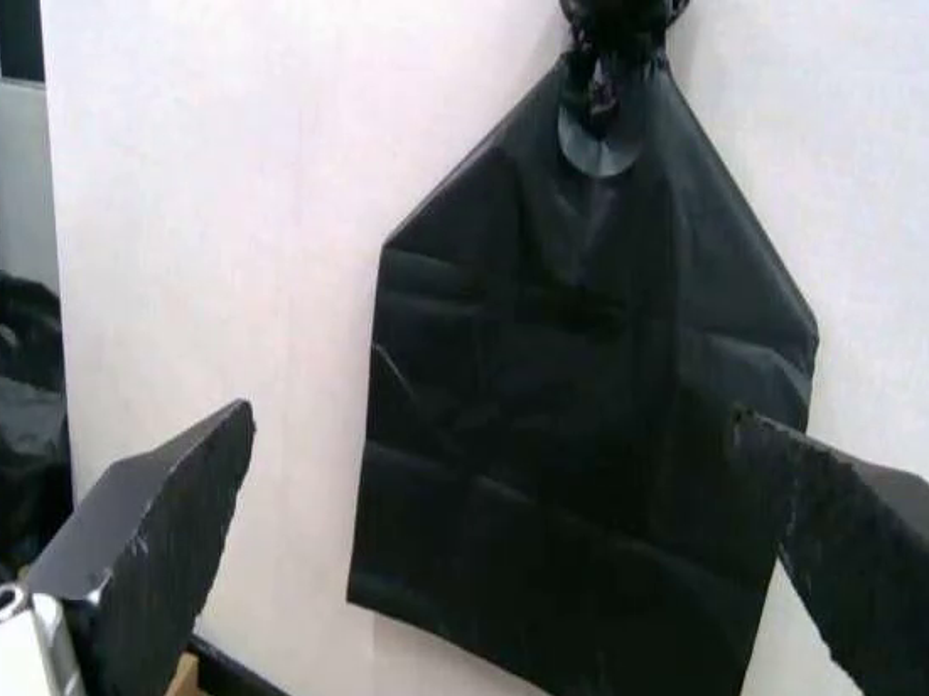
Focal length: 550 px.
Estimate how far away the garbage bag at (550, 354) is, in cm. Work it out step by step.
Actual size ≈ 30.7 cm
Edge pixels: (374, 314), (807, 413)
Apparent size = √((807 - 374)² + (413 - 314)²) = 444 px
Depth = focal length · actual size / apparent size = 550 · 30.7 / 444 = 38.0 cm
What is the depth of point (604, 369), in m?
0.38
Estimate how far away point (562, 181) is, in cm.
37.6
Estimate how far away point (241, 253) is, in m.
0.53
